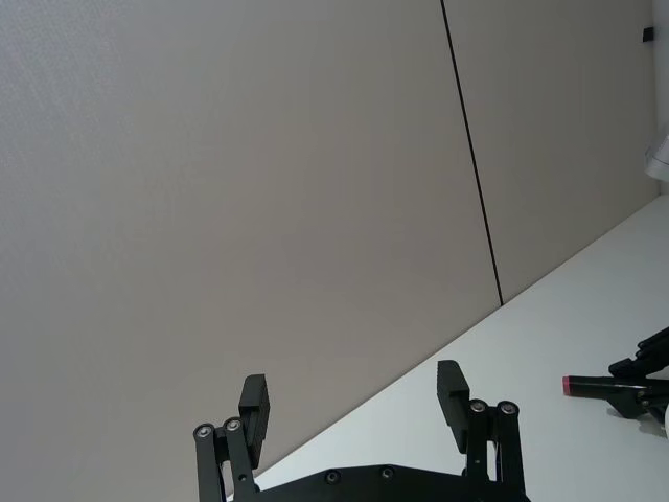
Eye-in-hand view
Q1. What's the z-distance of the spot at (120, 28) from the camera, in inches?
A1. That's 11 in.

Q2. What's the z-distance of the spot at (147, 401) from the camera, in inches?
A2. That's 12 in.

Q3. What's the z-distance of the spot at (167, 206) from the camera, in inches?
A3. That's 12 in.

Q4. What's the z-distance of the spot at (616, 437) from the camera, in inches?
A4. That's 12 in.

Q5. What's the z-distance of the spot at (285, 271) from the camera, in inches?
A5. That's 14 in.

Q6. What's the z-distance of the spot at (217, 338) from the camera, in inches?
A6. That's 13 in.

